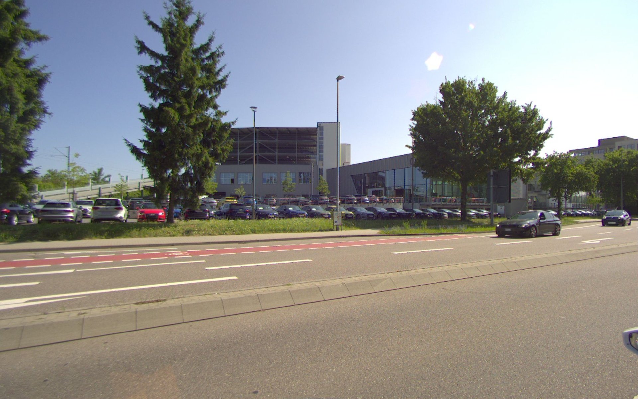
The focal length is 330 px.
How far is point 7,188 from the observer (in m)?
14.7

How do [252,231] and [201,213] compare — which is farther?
[201,213]

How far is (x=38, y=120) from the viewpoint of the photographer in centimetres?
1510

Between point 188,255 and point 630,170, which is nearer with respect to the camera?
point 188,255

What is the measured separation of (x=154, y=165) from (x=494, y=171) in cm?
2599

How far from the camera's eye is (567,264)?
813cm

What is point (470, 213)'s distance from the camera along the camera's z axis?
130 feet

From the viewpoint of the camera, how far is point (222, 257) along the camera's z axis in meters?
9.41

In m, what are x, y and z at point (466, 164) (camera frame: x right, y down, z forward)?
(12.92, -3.20, 29.17)

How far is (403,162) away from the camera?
63469 millimetres

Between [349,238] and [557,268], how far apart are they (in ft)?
31.3

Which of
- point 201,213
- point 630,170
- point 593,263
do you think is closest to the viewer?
point 593,263

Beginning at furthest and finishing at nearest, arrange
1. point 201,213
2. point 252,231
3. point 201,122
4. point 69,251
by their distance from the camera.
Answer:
point 201,213
point 252,231
point 201,122
point 69,251

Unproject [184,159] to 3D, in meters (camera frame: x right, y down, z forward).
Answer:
(-7.40, -2.19, 17.71)

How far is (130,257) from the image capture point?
9571mm

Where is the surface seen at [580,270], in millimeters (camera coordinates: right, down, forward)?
(5932, 1517, 7486)

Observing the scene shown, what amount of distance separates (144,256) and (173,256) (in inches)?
49.4

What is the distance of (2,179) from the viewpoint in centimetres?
1449

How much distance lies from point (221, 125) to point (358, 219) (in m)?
13.2

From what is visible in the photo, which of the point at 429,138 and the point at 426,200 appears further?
the point at 426,200

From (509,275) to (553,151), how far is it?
159 ft

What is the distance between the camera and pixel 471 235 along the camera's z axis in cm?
1765

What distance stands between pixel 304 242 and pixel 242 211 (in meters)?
11.4
